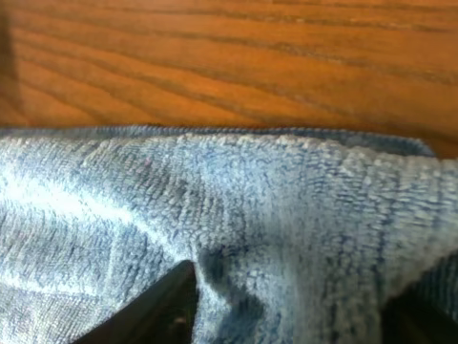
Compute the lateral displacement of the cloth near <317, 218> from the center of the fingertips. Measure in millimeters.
right 13 millimeters
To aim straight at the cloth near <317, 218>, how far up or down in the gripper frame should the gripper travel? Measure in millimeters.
up 19 millimeters
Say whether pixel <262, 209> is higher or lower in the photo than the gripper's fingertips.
higher
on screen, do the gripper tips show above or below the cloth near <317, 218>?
below
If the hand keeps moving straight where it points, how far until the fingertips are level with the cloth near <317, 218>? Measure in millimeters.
8 millimeters
